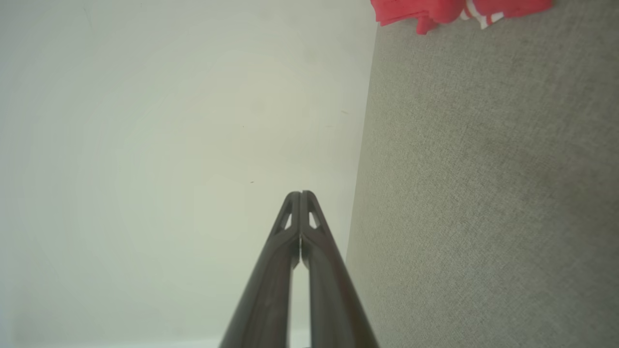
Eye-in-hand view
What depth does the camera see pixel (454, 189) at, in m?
0.165 m
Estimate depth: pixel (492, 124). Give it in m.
0.133 m
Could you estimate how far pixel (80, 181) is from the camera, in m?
0.503 m
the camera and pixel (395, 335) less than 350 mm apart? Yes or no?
Yes
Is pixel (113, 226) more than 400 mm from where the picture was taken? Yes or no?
Yes
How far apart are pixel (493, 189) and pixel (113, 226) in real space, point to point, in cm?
72.8 cm
